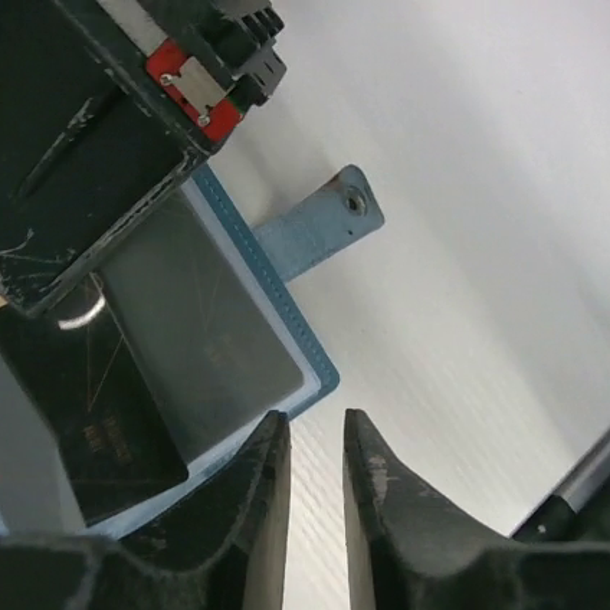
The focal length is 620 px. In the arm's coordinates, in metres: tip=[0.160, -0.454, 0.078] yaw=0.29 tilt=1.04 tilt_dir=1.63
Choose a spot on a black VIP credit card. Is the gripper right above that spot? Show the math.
Black VIP credit card: at (52, 360)
Going straight down, the gripper lands at: (245, 423)
Gap right in the image: about -0.061 m
Gap up in the image: about 0.019 m
Image right, in the arm's axes = (cos(yaw), sin(yaw)) = (cos(0.29), sin(0.29)) = (0.958, 0.286)
Image up, in the arm's axes = (-sin(yaw), cos(yaw)) = (-0.286, 0.958)
Move = gap right * image right + gap up * image up = -0.061 * (0.958, 0.286) + 0.019 * (-0.286, 0.958) = (-0.064, 0.001) m
Goal = tip + move = (0.160, -0.454) + (-0.064, 0.001) = (0.096, -0.453) m
Length of the move = sqrt((-0.064)^2 + 0.001^2) = 0.064 m
Lined up (within 0.02 m)? 0.064 >= 0.02, so no
